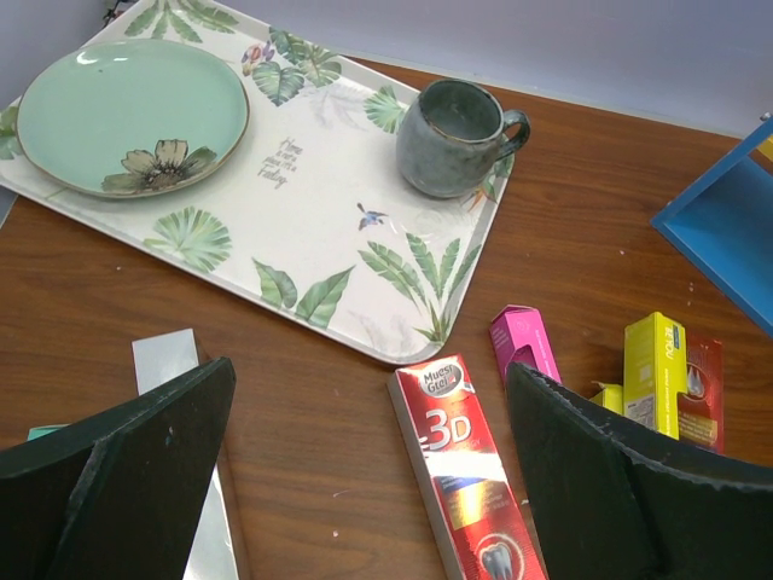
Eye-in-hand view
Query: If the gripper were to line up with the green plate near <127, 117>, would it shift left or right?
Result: Left.
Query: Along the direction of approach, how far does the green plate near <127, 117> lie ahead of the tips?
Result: Roughly 34.1 centimeters.
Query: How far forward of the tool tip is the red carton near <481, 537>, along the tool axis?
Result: Roughly 0.8 centimeters.
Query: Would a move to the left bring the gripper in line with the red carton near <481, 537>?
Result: No.
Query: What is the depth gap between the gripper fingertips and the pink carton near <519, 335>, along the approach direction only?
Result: Roughly 15.6 centimeters.
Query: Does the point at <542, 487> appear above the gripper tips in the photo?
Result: No.
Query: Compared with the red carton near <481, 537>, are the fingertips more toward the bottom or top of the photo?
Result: Top.
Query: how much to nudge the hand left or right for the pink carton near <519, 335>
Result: 11.5 centimeters to the right.
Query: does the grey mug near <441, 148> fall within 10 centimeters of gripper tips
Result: No.
